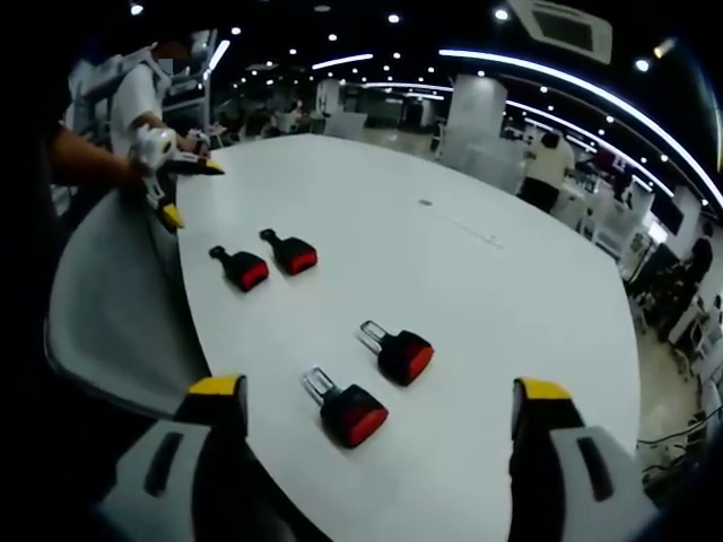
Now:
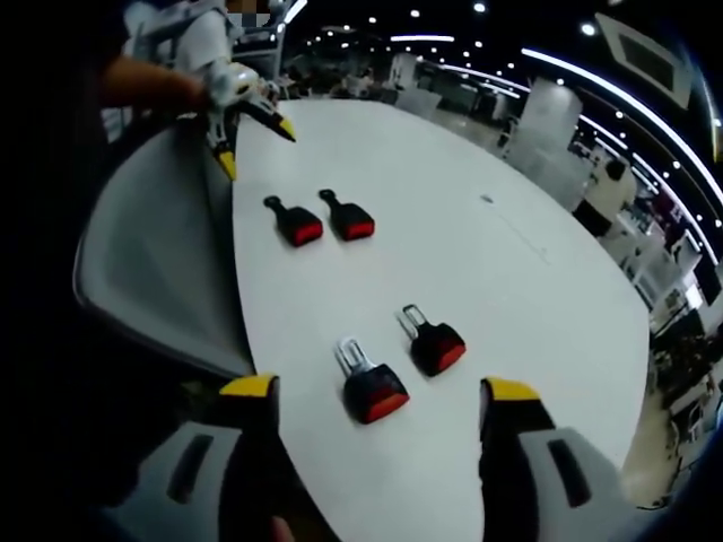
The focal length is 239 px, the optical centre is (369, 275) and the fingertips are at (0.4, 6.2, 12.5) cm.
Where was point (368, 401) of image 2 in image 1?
[348, 424]
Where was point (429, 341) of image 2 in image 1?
[394, 352]
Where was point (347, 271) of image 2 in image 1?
[298, 304]
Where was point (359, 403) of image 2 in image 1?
[339, 428]
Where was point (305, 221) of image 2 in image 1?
[250, 265]
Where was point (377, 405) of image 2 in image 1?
[358, 426]
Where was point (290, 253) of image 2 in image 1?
[241, 298]
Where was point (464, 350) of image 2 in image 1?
[432, 352]
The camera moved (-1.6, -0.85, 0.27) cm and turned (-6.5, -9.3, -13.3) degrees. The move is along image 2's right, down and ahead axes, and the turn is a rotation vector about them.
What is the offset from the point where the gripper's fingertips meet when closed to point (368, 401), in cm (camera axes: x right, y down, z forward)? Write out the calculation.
Same point in image 1: (348, 424)
Lens distortion: too large to triangulate
Estimated depth ≈ 18.5 cm
Right of the camera ≈ -0.1 cm
Down from the camera ≈ 10.8 cm
Offset = (right, down, depth) − fingertips = (-0.1, 10.8, 18.5) − (0.4, 6.2, 12.5) = (-0.5, 4.6, 6.0) cm
Between the fingers? no
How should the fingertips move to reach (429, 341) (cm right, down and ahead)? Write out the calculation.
Same point in image 1: (394, 352)
Lens distortion: too large to triangulate
Estimated depth ≈ 23.8 cm
Right of the camera ≈ 6.3 cm
Down from the camera ≈ 6.9 cm
Offset = (right, down, depth) − fingertips = (6.3, 6.9, 23.8) − (0.4, 6.2, 12.5) = (5.9, 0.7, 11.3) cm
Between the fingers? no
